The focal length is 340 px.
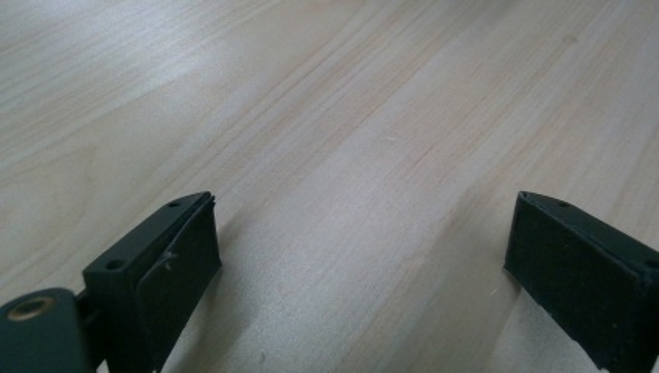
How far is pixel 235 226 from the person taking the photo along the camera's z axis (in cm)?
10.6

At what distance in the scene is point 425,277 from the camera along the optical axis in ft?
0.327

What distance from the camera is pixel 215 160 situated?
0.117 metres

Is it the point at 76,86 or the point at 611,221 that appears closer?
the point at 611,221

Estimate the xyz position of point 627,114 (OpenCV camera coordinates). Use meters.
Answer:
(0.113, -0.028, 0.127)

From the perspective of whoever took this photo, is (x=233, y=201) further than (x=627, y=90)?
No

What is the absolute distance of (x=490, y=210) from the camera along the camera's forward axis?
10.9 centimetres

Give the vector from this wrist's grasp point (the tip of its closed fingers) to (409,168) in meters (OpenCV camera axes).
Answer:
(0.018, -0.014, 0.003)

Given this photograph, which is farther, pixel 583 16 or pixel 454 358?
pixel 583 16

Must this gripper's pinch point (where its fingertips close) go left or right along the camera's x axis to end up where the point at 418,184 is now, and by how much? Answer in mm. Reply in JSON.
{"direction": "right", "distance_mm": 20}

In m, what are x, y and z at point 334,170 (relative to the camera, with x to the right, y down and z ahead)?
(0.002, -0.006, 0.116)

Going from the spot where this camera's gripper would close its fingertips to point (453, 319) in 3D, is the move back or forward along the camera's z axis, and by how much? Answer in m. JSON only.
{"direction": "back", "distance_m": 0.019}

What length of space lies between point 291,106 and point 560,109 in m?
0.103

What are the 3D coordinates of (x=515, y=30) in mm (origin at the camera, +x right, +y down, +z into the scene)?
(83, -70, 149)

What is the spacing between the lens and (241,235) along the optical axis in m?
0.105

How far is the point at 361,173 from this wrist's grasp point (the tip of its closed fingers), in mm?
12

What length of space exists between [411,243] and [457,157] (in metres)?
0.037

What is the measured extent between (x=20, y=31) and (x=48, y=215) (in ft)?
0.307

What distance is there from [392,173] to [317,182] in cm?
2.6

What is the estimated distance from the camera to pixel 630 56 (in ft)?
0.465

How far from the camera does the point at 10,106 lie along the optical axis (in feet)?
0.413

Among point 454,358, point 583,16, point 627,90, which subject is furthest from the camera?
point 583,16

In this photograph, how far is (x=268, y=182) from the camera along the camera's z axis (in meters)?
0.113

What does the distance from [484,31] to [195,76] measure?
12.5 centimetres

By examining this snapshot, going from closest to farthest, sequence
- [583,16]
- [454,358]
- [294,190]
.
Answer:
1. [454,358]
2. [294,190]
3. [583,16]

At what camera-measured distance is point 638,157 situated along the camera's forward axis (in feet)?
0.389

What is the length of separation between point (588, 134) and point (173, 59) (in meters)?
0.164
